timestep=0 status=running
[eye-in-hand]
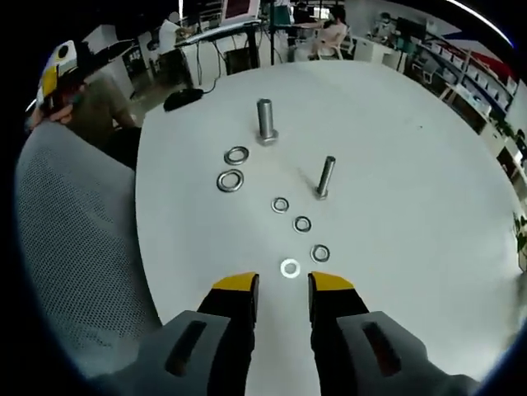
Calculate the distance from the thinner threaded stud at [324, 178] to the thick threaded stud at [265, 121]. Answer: 0.114 m
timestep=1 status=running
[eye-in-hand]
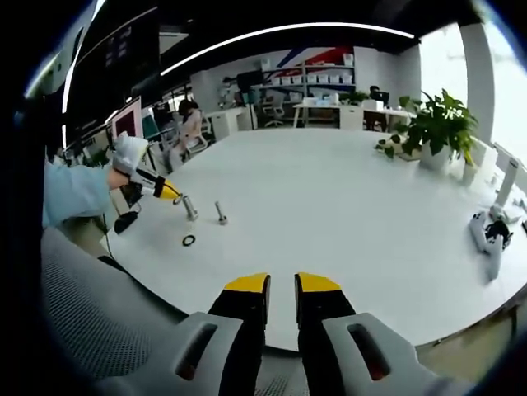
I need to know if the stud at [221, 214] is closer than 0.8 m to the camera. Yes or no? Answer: Yes
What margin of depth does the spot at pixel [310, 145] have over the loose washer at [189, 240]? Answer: 0.457 m
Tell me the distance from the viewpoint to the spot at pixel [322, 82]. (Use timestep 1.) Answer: 4.396 m
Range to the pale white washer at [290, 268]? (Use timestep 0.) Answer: 0.156 m
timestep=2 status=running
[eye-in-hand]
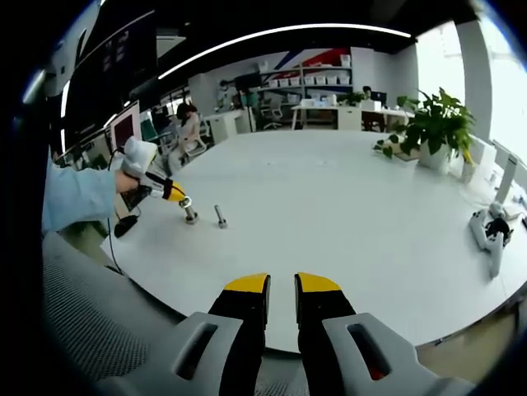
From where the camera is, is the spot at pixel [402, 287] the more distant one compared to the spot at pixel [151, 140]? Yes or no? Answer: No
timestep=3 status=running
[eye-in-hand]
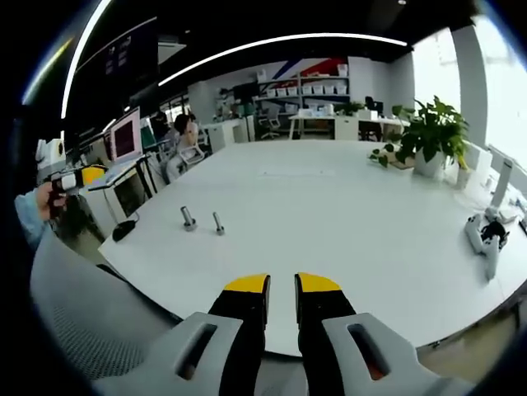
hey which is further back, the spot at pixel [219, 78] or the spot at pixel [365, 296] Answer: The spot at pixel [219, 78]
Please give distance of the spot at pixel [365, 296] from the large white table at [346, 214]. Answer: 0.230 m
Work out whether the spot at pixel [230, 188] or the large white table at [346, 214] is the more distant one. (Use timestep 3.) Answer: The spot at pixel [230, 188]
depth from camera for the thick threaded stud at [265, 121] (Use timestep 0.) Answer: 0.216 m
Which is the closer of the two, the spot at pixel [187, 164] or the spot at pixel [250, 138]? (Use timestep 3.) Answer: The spot at pixel [187, 164]
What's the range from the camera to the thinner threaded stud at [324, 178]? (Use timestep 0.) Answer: 0.167 m
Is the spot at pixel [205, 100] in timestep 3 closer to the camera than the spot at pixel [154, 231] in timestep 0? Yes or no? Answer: No
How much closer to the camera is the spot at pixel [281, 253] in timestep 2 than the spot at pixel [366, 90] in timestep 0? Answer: 0.057 m
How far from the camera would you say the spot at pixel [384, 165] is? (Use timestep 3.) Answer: 0.617 m
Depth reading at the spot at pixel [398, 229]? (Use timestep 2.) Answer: 0.316 m
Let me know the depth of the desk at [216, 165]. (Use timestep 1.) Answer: 0.727 m
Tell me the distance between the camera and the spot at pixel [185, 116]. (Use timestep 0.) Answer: 0.316 m
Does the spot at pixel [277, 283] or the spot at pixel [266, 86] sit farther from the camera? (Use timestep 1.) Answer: The spot at pixel [266, 86]
